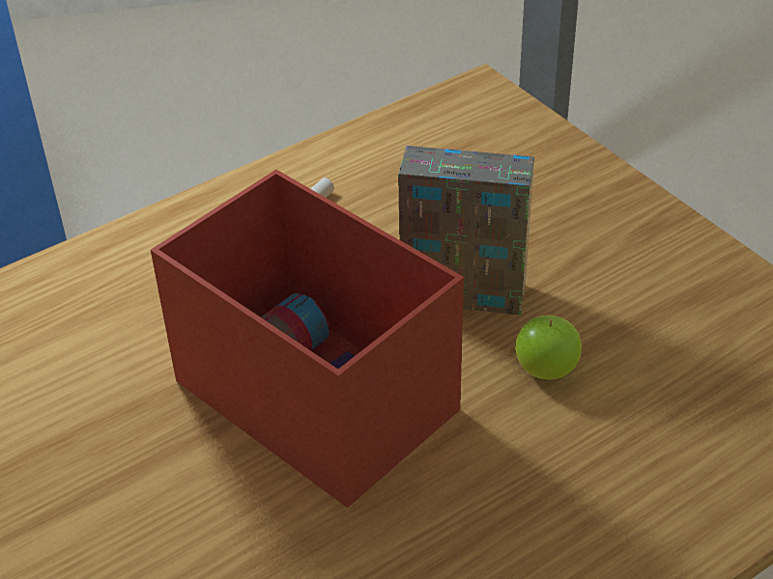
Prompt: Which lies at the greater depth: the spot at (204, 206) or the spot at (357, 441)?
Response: the spot at (204, 206)

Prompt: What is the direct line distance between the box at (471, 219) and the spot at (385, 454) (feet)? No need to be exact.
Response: 1 ft

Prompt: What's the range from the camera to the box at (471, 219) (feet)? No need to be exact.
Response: 5 ft

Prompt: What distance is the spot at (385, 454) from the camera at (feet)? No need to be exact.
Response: 5 ft

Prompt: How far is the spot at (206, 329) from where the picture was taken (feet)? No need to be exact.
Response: 5 ft

